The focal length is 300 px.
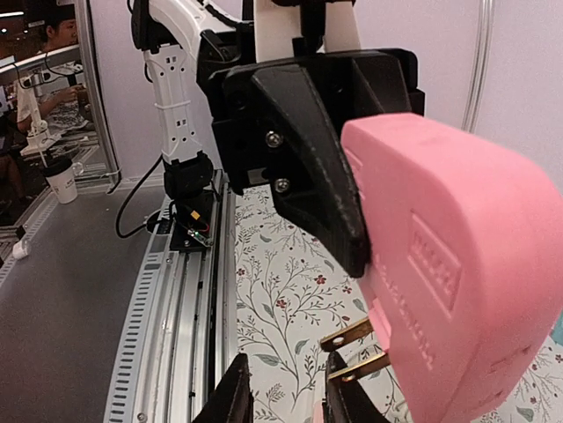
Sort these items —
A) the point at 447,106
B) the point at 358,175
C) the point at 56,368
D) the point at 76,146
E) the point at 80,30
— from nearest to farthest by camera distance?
the point at 358,175
the point at 56,368
the point at 80,30
the point at 447,106
the point at 76,146

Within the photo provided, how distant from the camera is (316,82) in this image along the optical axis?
0.11 m

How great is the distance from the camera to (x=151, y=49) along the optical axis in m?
0.37

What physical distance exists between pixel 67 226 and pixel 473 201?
765mm

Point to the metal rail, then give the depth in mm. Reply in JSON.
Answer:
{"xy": [180, 317], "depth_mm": 401}

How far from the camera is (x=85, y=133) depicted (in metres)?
1.09

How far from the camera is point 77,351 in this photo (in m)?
0.33

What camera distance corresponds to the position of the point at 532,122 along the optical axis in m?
0.53

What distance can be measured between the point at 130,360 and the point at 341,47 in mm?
419

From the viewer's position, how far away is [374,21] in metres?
0.60

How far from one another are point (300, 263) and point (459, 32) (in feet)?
2.42

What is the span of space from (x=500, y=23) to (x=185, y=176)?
0.87 m

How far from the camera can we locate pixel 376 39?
0.63 metres

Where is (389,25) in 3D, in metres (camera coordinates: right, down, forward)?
(0.260, -0.450, 0.608)

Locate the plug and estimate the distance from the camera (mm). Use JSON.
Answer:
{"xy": [457, 264], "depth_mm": 28}

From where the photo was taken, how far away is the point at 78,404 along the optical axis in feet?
0.87

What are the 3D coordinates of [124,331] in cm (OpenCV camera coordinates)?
(-23.0, 17.7, 37.1)

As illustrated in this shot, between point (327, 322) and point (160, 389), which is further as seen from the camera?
point (327, 322)
